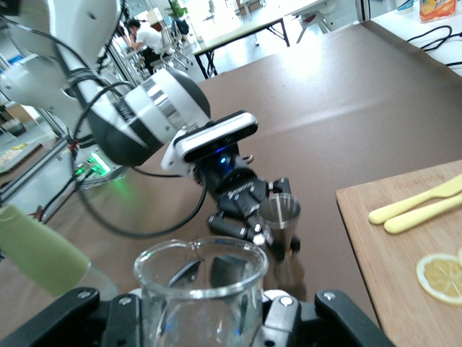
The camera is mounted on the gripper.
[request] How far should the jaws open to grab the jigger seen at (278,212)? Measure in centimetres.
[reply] 4.1 centimetres wide.
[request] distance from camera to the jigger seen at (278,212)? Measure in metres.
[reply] Roughly 0.299 metres from the viewpoint.
